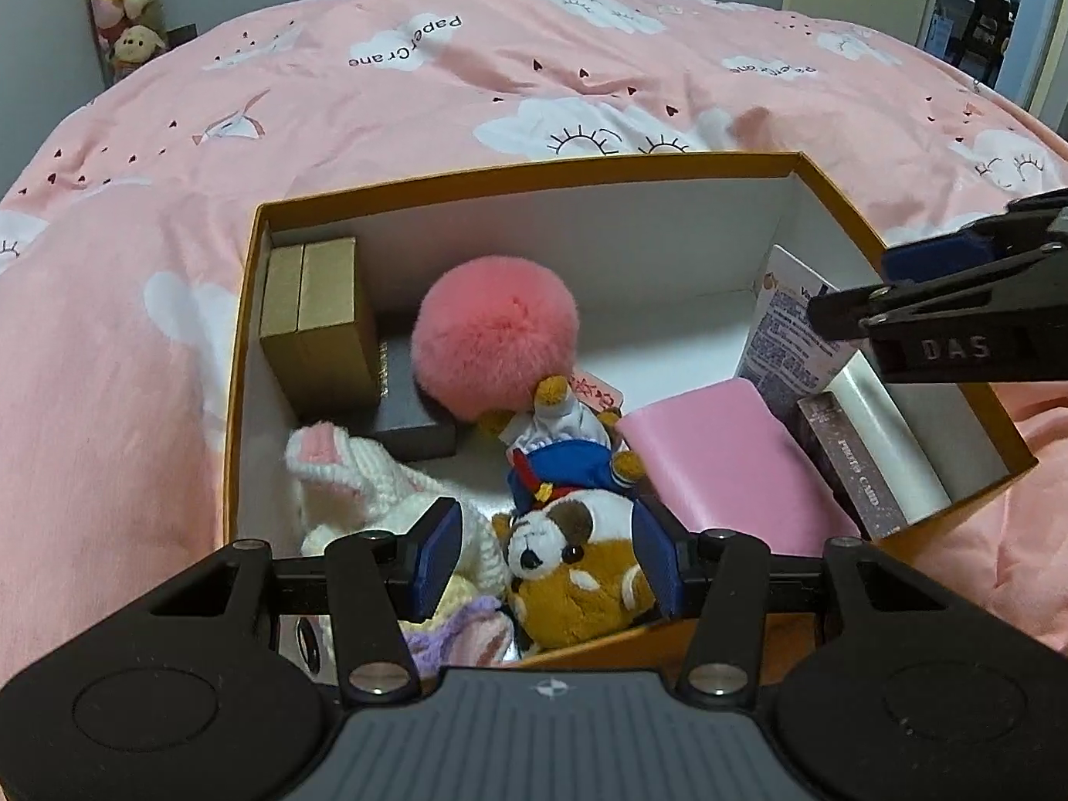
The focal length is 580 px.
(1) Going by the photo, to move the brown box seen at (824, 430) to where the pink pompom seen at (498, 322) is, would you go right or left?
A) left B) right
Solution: A)
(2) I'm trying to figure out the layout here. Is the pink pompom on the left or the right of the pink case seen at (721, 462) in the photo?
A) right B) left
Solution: B)
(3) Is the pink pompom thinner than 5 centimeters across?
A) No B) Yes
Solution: A)
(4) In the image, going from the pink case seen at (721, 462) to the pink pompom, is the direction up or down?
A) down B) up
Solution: B)
